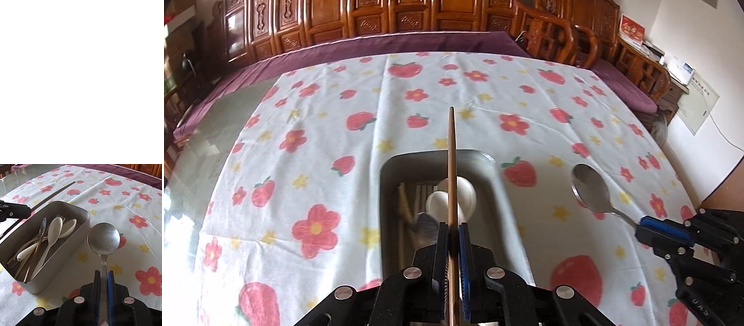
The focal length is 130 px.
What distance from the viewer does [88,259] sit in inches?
10.61

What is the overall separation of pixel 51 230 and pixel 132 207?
0.268 metres

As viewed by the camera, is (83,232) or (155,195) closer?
(83,232)

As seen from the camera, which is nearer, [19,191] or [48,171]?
[19,191]

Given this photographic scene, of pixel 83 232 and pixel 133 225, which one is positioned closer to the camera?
pixel 83 232

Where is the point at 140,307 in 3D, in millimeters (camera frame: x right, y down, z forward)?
(35, 39, 66)

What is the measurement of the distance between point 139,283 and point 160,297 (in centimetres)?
5.3

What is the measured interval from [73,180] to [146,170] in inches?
33.25

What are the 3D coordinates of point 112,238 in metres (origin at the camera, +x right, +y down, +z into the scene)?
(0.038, -0.008, 0.156)

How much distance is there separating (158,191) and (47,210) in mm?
480

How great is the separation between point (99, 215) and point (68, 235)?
11.4 cm

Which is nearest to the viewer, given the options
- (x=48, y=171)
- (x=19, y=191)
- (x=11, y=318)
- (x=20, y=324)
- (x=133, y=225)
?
(x=20, y=324)

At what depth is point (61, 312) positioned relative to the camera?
0.069 meters

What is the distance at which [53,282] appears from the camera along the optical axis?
24.0 cm

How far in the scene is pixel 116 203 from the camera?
0.402 m

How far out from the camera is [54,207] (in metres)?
0.326

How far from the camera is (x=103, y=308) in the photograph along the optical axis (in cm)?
8.2

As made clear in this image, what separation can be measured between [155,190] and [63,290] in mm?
553

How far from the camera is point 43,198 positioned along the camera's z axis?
44.5 cm

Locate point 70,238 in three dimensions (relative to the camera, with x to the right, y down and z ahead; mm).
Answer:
(-20, -12, 238)

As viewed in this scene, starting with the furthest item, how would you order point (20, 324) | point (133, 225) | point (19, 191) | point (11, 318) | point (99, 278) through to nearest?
point (19, 191)
point (133, 225)
point (11, 318)
point (99, 278)
point (20, 324)

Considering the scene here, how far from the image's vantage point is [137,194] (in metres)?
0.445

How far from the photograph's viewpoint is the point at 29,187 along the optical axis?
0.518 meters
